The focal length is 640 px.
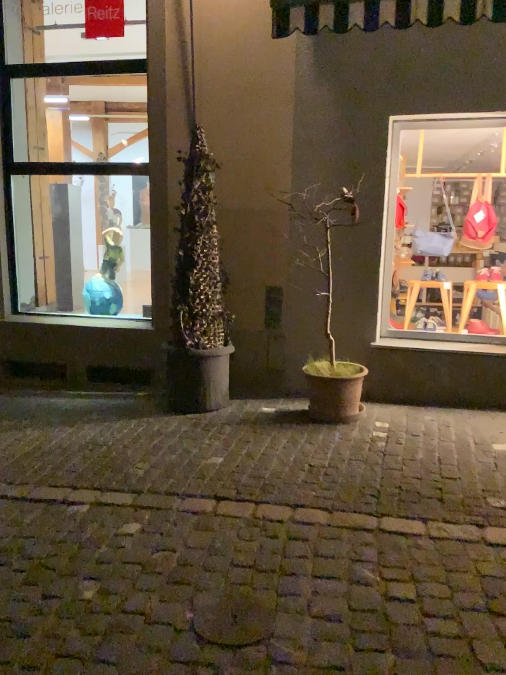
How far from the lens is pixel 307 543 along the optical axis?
3.02m

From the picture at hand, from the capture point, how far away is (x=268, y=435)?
14.6ft

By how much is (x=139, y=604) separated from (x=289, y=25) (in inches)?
126

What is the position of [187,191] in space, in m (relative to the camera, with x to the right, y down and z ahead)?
(-0.50, -1.11, 4.90)

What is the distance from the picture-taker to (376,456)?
4030mm

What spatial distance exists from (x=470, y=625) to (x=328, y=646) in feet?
1.85

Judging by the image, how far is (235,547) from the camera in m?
3.00

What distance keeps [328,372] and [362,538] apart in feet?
5.57

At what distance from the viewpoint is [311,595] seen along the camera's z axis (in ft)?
8.48

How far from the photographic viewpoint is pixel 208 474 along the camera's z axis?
152 inches

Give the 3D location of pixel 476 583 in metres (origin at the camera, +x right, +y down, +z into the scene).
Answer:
(0.94, 1.03, 2.68)

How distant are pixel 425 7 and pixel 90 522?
3267 millimetres

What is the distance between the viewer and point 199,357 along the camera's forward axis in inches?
194

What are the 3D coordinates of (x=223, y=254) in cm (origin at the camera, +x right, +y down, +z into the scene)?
(-23, -64, 499)

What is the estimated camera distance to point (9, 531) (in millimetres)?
3205

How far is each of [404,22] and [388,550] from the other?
2.81m

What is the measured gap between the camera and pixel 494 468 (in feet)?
12.5
